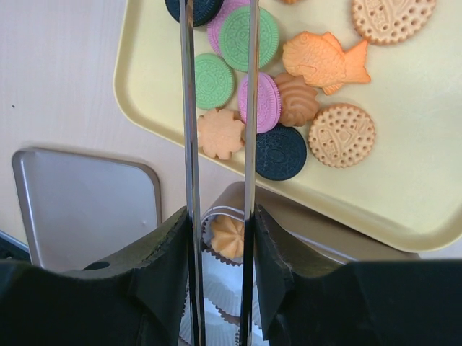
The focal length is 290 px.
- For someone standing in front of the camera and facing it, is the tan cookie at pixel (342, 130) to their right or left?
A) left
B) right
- A)
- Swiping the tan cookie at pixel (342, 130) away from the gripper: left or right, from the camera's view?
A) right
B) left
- A)
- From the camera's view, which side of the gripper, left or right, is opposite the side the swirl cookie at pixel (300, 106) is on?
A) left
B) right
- A)
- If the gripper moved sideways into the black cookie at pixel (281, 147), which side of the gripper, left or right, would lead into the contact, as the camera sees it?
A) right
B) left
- A)
